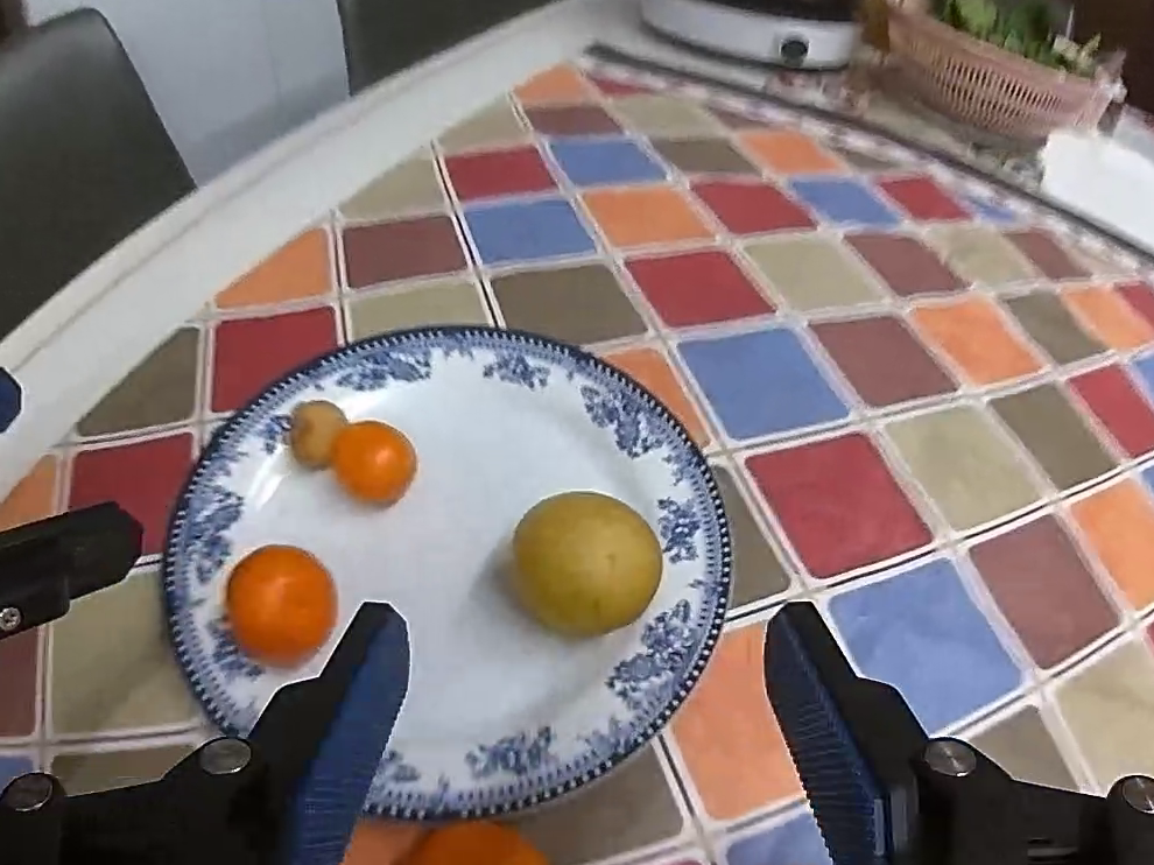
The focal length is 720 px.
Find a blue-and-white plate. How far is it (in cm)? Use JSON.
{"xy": [635, 426], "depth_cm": 30.1}
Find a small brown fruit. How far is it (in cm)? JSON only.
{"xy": [317, 431], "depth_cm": 27.3}
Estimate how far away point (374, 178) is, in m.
0.450
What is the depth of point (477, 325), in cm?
33.2
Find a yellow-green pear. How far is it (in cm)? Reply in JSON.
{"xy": [589, 562], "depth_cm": 21.9}
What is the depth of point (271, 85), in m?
0.969
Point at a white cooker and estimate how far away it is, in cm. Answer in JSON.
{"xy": [752, 7], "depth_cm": 60.2}
